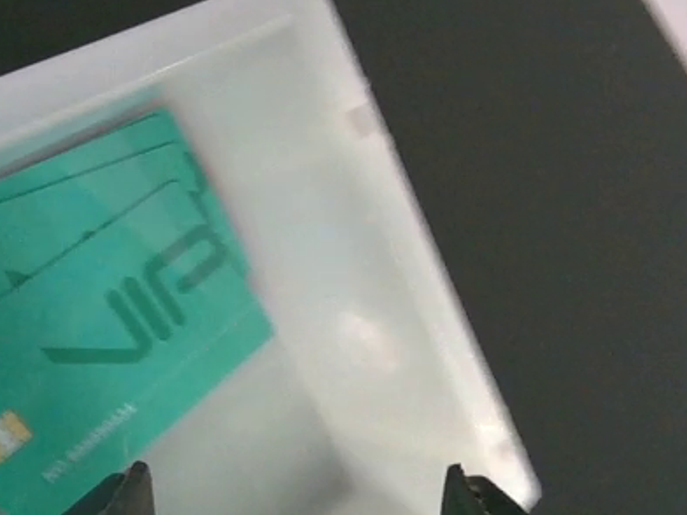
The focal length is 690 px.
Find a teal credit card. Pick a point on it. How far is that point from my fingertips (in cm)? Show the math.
Where the fingertips would meet: pixel (299, 509), depth ≈ 9.6 cm
Teal credit card: pixel (53, 389), depth ≈ 17.9 cm
Ahead = object depth − fingertip depth = 17.9 − 9.6 = 8.3 cm
Right of the fingertips ≈ -6.3 cm
Down from the fingertips ≈ -0.2 cm
Total distance = √(ahead² + right² + down²) = √(8.3² + (-6.3)² + (-0.2)²) = 10.4 cm
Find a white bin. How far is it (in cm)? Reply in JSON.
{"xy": [298, 480], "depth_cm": 22.9}
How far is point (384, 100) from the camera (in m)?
0.258
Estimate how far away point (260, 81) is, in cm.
15.8
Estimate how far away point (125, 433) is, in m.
0.189
